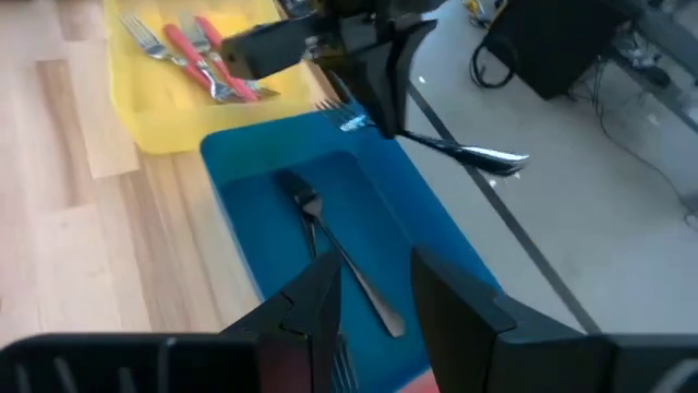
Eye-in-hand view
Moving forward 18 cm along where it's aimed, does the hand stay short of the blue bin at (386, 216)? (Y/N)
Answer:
Y.
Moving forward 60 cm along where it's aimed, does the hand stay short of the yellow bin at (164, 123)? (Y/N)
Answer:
N.
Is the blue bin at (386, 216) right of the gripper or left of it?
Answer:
Right.
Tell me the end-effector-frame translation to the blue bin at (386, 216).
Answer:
3.3 cm right; 10.0 cm down; 26.3 cm forward.
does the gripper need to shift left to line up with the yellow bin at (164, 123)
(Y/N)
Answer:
Y.
